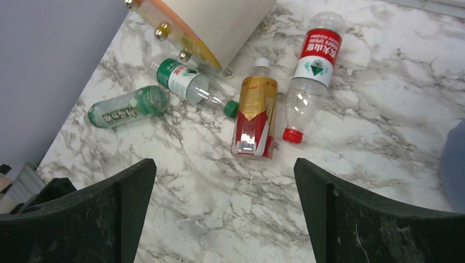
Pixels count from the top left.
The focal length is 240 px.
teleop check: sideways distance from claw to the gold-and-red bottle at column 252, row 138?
Right 3.8 cm.
